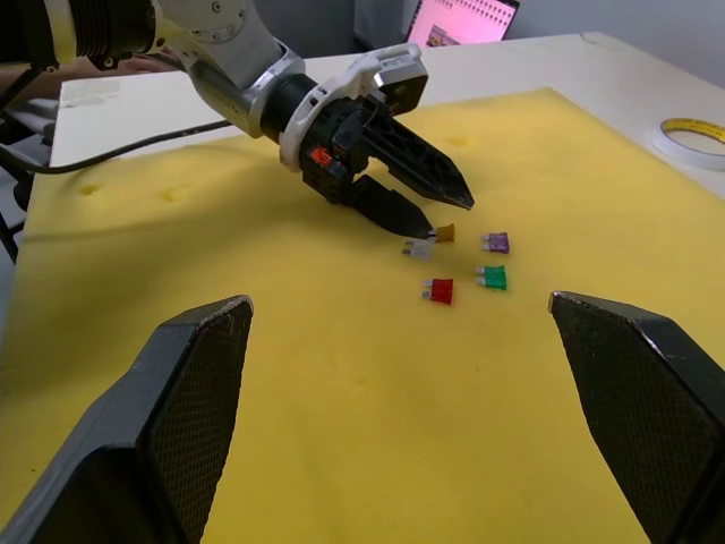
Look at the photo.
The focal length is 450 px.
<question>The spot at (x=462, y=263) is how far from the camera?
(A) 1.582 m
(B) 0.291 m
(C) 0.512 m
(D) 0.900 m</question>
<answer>B</answer>
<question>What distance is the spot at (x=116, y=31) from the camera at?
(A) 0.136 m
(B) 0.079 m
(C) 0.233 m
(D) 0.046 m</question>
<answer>C</answer>
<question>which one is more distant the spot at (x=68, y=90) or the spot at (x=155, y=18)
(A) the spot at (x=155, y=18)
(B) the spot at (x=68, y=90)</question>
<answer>B</answer>
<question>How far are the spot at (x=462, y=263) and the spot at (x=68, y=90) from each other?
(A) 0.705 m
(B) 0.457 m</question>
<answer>B</answer>
